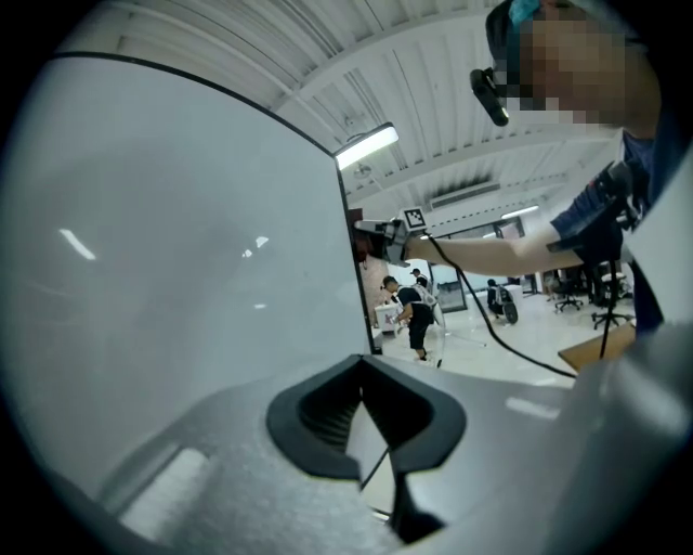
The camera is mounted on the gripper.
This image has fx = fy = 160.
What's the distance from my viewpoint to pixel x=347, y=172?
Options: 2.01 meters | 0.64 meters | 3.58 meters | 1.13 meters
Answer:
2.01 meters
What's the distance from my viewpoint to pixel x=388, y=209?
Options: 9.68 meters | 3.27 meters | 4.70 meters | 6.75 meters
Answer:
3.27 meters
What's the distance from my viewpoint to pixel x=425, y=141?
Options: 0.39 meters | 0.78 meters | 1.56 meters
Answer:
1.56 meters
What's the distance from my viewpoint to pixel x=413, y=154?
Options: 1.19 meters | 2.70 meters | 4.07 meters | 1.79 meters
Answer:
1.79 meters
What's the distance from my viewpoint to pixel x=483, y=267?
Options: 0.35 meters | 1.68 meters | 1.00 meters | 0.59 meters
Answer:
0.35 meters
What's the distance from my viewpoint to pixel x=376, y=203?
Options: 2.93 meters | 1.98 meters | 1.34 meters | 4.35 meters
Answer:
2.93 meters
